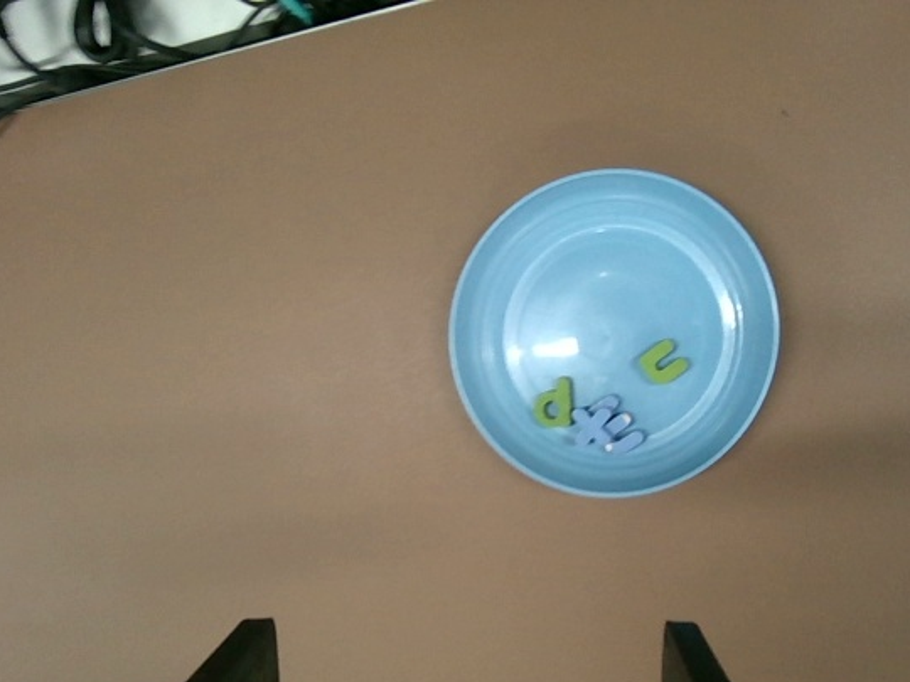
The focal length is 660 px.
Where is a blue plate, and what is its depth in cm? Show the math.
Pixel: (612, 261)
Endpoints: (450, 333), (777, 333)
Span in pixels = 777 - 450 = 327 px
Real span: about 19.8 cm
Depth = focal length * real span / span in pixels = 660 * 19.8 / 327 = 40.0 cm
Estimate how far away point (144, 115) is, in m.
0.482
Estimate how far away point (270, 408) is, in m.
0.481
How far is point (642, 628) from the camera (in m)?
0.438
